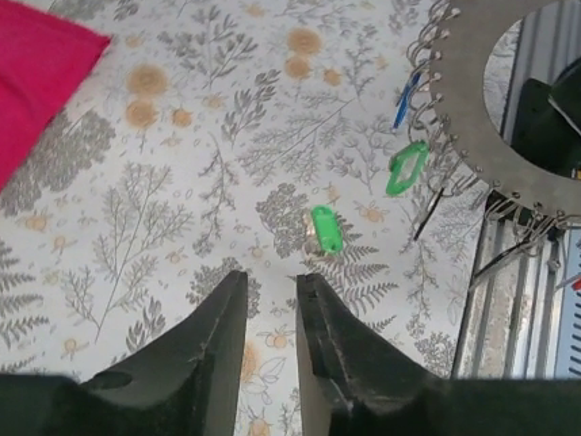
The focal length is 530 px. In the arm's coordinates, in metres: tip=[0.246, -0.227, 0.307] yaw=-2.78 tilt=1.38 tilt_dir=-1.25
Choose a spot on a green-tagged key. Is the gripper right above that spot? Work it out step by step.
Green-tagged key: at (327, 226)
Spot straight below the gripper: (197, 420)
Error right in the image ≈ 0.107 m
Error up in the image ≈ 0.172 m
Image right, in the arm's axes = (cos(yaw), sin(yaw)) = (cos(-2.78), sin(-2.78)) = (-0.935, -0.354)
Image up, in the arm's axes = (-sin(yaw), cos(yaw)) = (0.354, -0.935)
Move = error right × image right + error up × image up = 0.107 × (-0.935, -0.354) + 0.172 × (0.354, -0.935) = (-0.039, -0.199) m
Goal = tip + move = (0.246, -0.227) + (-0.039, -0.199) = (0.207, -0.426) m
Length of the move = √((-0.039)² + (-0.199)²) = 0.203 m
Lined up (within 0.02 m)? 0.203 ≥ 0.02, so no
